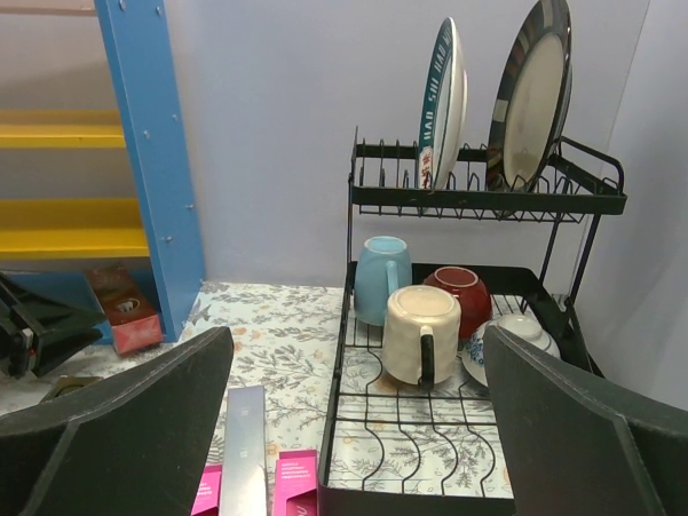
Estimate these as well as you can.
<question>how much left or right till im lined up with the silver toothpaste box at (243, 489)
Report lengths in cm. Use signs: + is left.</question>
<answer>9.5</answer>
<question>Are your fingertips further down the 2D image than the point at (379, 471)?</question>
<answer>no</answer>
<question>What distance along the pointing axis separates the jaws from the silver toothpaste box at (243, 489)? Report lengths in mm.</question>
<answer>24</answer>
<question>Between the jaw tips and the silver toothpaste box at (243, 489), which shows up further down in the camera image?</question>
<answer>the silver toothpaste box at (243, 489)</answer>
